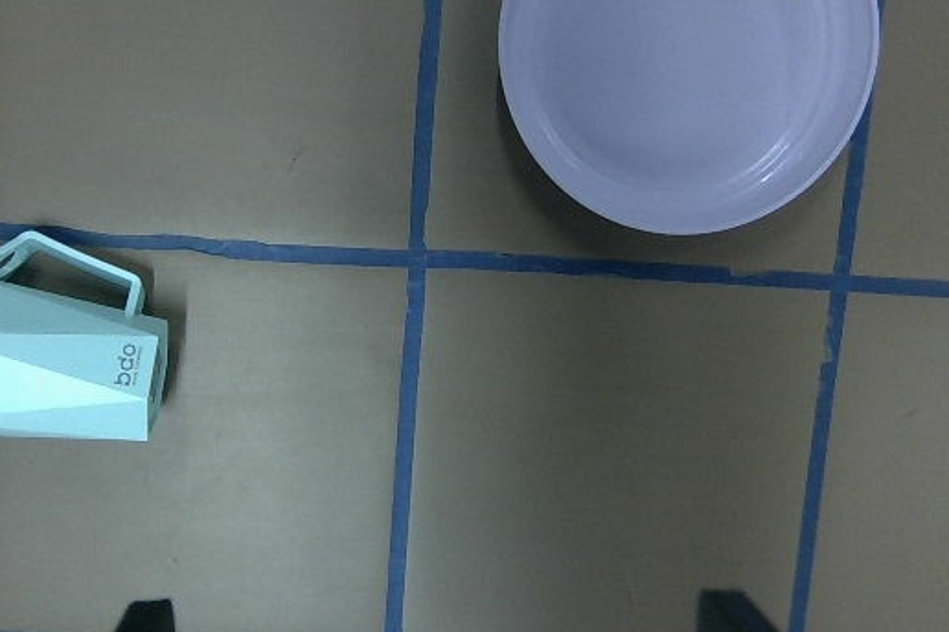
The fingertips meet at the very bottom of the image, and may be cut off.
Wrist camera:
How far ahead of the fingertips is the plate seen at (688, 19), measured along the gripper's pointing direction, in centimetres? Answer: Roughly 32.4 centimetres.
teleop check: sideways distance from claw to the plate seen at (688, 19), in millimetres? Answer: Approximately 159 millimetres to the right.
